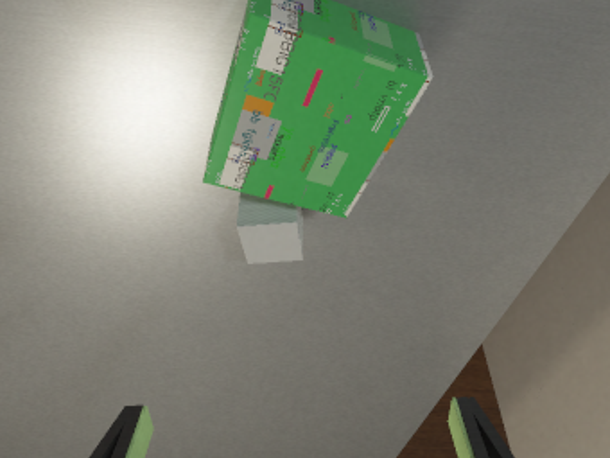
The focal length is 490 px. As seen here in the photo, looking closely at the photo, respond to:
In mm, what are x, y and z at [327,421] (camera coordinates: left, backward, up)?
(-33, -720, -282)

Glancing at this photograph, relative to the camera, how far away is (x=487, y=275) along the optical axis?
0.457 meters

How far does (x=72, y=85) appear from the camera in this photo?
30.8 centimetres

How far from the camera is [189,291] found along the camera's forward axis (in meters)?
0.473

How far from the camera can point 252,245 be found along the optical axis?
1.170 feet

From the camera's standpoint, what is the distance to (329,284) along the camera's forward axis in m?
0.465

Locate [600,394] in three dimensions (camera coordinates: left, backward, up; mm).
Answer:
(-456, -747, -256)

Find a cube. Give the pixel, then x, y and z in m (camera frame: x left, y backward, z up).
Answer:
(270, 230), at (0.024, -0.345, -0.002)

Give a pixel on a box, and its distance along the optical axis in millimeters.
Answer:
[313, 99], 261 millimeters

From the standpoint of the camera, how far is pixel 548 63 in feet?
0.974

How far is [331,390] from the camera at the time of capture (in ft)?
2.104

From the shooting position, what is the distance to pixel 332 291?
0.474 meters
